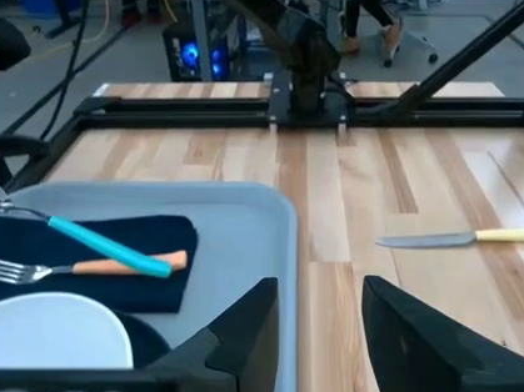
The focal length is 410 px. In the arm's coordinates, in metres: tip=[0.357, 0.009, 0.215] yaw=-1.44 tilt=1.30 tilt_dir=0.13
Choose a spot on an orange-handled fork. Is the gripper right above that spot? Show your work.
Orange-handled fork: pixel (41, 272)
Where the gripper would land: below the picture
Gap right in the picture ~ -0.257 m
Gap up in the picture ~ 0.217 m
Picture right, in the arm's axes = (cos(yaw), sin(yaw)) = (cos(-1.44), sin(-1.44)) = (0.130, -0.991)
Picture up, in the arm's axes = (-sin(yaw), cos(yaw)) = (0.991, 0.130)
Move = gap right * picture right + gap up * picture up = -0.257 * (0.130, -0.991) + 0.217 * (0.991, 0.130) = (0.182, 0.283) m
Goal = tip + move = (0.357, 0.009) + (0.182, 0.283) = (0.539, 0.292) m
Distance to move = sqrt(0.182**2 + 0.283**2) = 0.336 m
Lined up (within 0.02 m)? 0.336 >= 0.02, so no
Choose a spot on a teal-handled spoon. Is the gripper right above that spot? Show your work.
Teal-handled spoon: pixel (109, 245)
Where the gripper would land: below the picture
Gap right in the picture ~ -0.187 m
Gap up in the picture ~ 0.229 m
Picture right, in the arm's axes = (cos(yaw), sin(yaw)) = (cos(-1.44), sin(-1.44)) = (0.130, -0.991)
Picture up, in the arm's axes = (-sin(yaw), cos(yaw)) = (0.991, 0.130)
Move = gap right * picture right + gap up * picture up = -0.187 * (0.130, -0.991) + 0.229 * (0.991, 0.130) = (0.203, 0.215) m
Goal = tip + move = (0.357, 0.009) + (0.203, 0.215) = (0.560, 0.224) m
Distance to move = sqrt(0.203**2 + 0.215**2) = 0.296 m
Lined up (within 0.02 m)? 0.296 >= 0.02, so no
